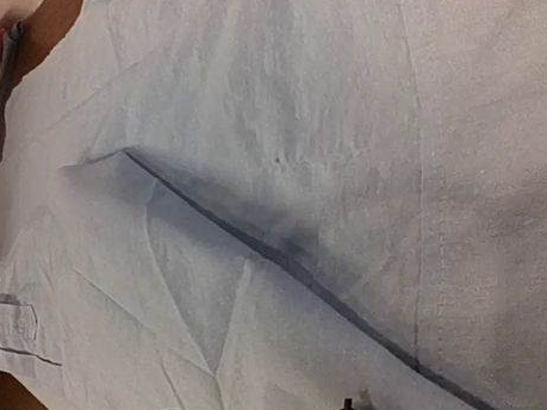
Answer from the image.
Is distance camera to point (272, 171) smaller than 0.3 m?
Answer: Yes.
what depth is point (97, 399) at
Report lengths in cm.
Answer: 21.6 cm.
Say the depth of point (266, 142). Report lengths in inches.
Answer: 6.2 in.
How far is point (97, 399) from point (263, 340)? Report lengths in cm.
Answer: 15.1 cm.
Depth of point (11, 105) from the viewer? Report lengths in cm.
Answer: 43.7 cm.
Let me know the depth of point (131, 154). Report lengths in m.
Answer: 0.219 m.
